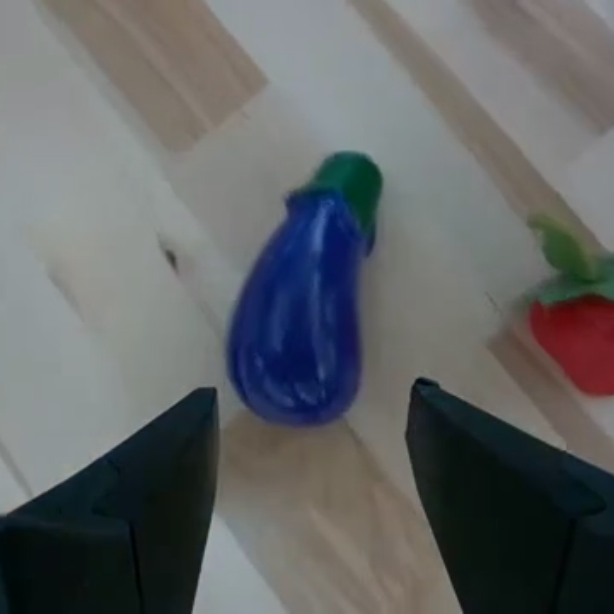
Whether the strawberry is to the gripper's right.

Yep

From the hand camera, give the strawberry's vertical offset from the gripper centerline. (Unit: cm)

Go 1.2 cm up.

Is the strawberry still farther away than 4 cm along the line the tool tip is pointing?

Nope

